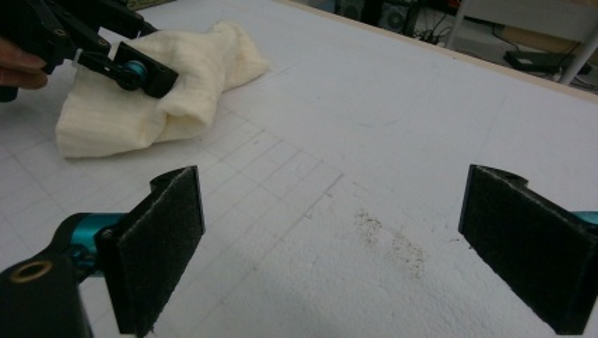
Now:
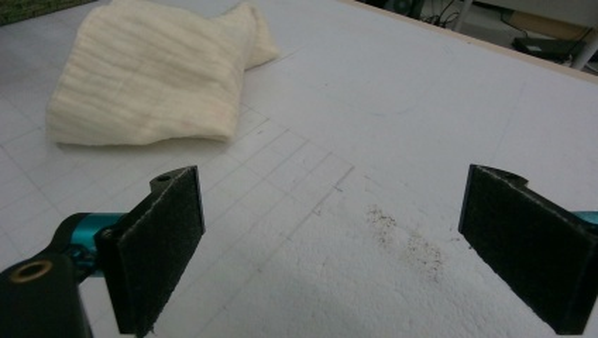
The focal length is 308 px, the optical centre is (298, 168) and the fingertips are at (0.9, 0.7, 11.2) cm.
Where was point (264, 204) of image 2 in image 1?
[259, 209]
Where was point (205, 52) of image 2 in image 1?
[190, 63]
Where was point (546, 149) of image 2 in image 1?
[525, 157]
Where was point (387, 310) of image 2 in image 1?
[371, 304]
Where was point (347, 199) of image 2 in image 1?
[336, 203]
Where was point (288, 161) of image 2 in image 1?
[282, 169]
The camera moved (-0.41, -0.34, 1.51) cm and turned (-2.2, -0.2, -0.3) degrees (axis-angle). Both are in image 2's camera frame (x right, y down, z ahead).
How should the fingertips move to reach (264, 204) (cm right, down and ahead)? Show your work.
Same point in image 1: (259, 209)
Lens distortion: small
With the camera's turn undone = (259, 209) rotated by (2.2, 0.2, 0.3) degrees = (260, 197)
Parallax in y = 197 − 204 = -7 px, too small to triangulate
Estimated depth ≈ 18.5 cm
Right of the camera = (x − centre x) × depth / focal length = (264 − 298) × 18.5 / 308 = -2.0 cm
Down from the camera = (y − centre y) × depth / focal length = (204 − 168) × 18.5 / 308 = 2.2 cm
Offset = (right, down, depth) − fingertips = (-2.0, 2.2, 18.5) − (0.9, 0.7, 11.2) = (-2.9, 1.5, 7.3) cm
Between the fingers? no
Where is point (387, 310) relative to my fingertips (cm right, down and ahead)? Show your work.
Same point in image 1: (371, 304)
Lens distortion: small
With the camera's turn undone = (371, 304) rotated by (2.2, 0.2, 0.3) degrees = (370, 291)
Parallax in y = 291 − 310 = -19 px
Pixels from centre = 291 − 168 = 123 px
Depth = (focal length × move down − pixels from centre × move ahead) / parallax = (308 × (-0.34) − 123 × 1.51) / (-19) = (-104.72 − 185.73) / (-19) = -290.45 / (-19) = 15.3 cm
Right of the camera = (x − centre x) × depth / focal length = (387 − 298) × 15.3 / 308 = 4.4 cm
Down from the camera = (y − centre y) × depth / focal length = (310 − 168) × 15.3 / 308 = 7.1 cm
Offset = (right, down, depth) − fingertips = (4.4, 7.1, 15.3) − (0.9, 0.7, 11.2) = (3.5, 6.4, 4.1) cm
Between the fingers? no
